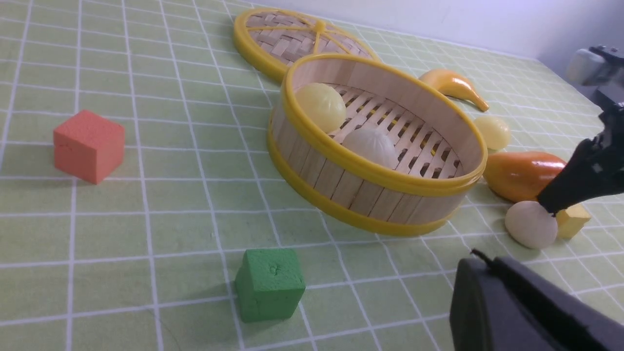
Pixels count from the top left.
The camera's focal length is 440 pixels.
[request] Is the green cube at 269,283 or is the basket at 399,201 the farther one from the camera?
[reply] The basket
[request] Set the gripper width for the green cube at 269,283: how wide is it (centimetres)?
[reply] 4.7 cm
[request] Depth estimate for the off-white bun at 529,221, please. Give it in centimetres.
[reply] 44.6 cm
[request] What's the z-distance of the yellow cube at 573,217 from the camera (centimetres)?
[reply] 47.4 cm
